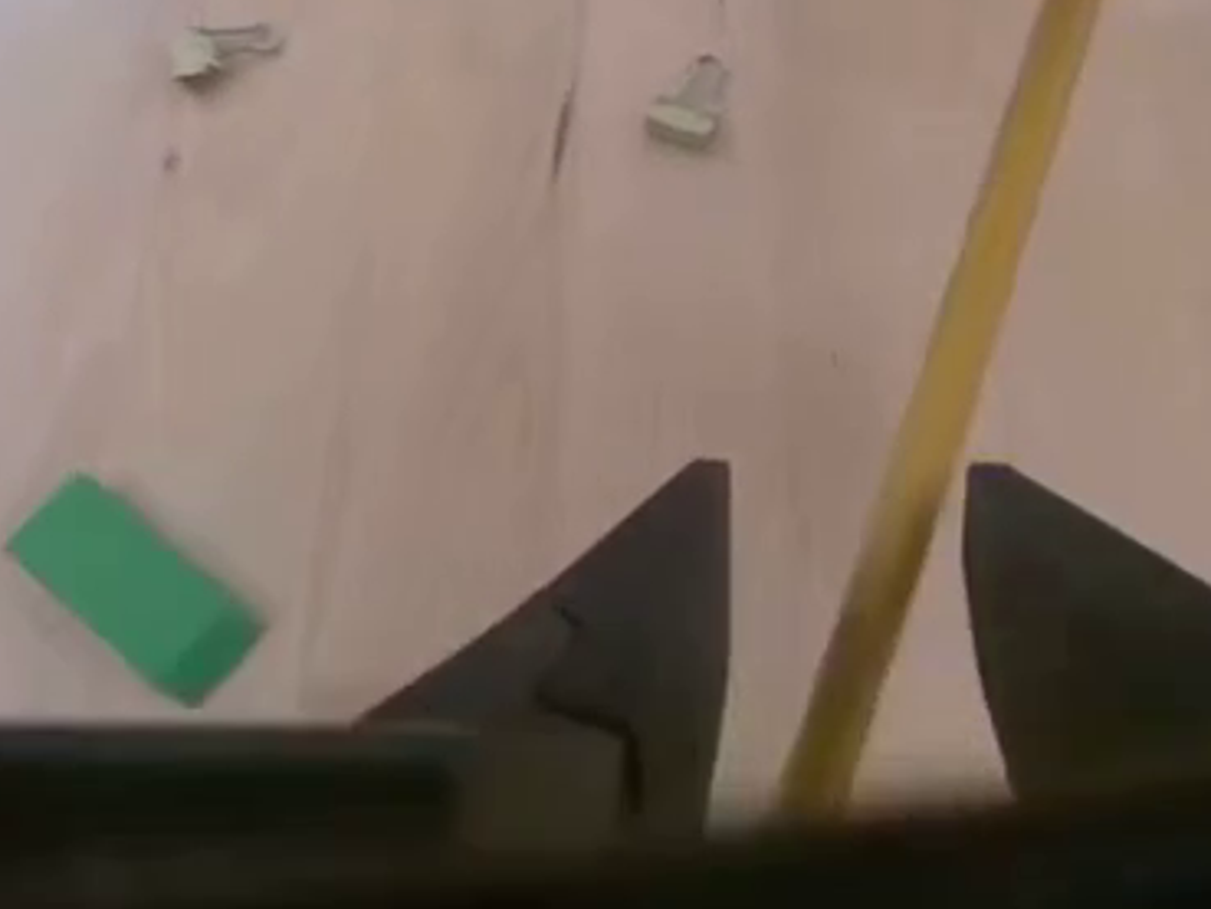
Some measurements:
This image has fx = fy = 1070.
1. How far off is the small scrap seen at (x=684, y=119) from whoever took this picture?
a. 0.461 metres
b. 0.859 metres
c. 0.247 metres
c. 0.247 metres
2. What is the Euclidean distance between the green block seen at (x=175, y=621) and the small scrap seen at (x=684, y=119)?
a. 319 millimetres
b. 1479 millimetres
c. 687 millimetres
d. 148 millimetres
d. 148 millimetres
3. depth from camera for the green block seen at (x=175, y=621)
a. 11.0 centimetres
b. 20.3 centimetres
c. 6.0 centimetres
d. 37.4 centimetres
b. 20.3 centimetres
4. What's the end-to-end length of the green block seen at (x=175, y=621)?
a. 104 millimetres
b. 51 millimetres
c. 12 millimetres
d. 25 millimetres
b. 51 millimetres
